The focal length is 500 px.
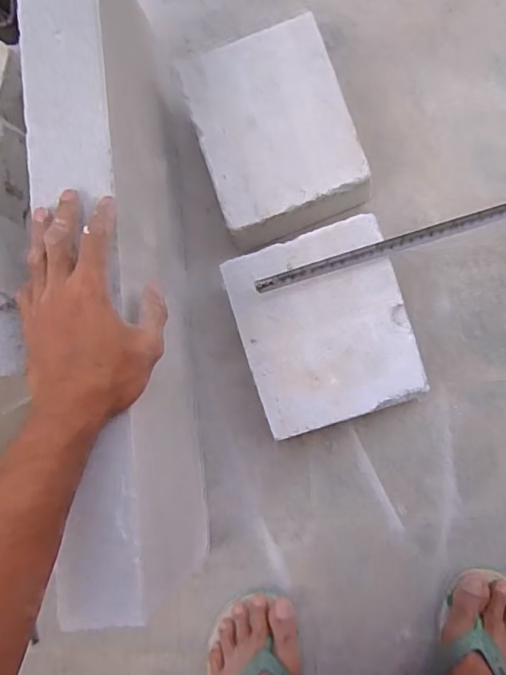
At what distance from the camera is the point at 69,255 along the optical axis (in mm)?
409

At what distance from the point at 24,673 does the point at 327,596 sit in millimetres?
365

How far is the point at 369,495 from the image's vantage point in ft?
1.778

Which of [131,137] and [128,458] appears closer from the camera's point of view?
[128,458]

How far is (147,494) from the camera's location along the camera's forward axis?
40.6 centimetres

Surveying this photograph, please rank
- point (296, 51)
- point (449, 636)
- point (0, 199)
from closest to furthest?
point (449, 636)
point (296, 51)
point (0, 199)

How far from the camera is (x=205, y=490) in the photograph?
0.573 metres

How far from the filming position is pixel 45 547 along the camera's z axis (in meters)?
0.334

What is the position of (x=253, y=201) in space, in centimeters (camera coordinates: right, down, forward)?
(0.2, -13.8, 54.1)

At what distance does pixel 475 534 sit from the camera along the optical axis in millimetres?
512

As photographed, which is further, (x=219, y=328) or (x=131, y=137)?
(x=219, y=328)

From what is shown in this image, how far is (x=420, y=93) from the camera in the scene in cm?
59.1

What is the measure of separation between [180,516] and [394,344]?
266mm

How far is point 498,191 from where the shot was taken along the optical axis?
1.885ft

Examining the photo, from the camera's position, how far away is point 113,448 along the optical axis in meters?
0.396

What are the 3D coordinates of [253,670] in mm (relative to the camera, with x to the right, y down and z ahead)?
(0, 350, 494)

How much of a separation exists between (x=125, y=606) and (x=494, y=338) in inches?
17.73

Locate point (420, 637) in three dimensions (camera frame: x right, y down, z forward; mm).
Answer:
(183, 327, 507)

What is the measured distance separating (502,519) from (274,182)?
0.432 metres

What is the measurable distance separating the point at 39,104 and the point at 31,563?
1.231ft

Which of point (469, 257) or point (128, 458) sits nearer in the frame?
point (128, 458)

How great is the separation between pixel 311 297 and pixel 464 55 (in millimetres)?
336

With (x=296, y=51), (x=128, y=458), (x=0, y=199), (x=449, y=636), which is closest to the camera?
(x=128, y=458)
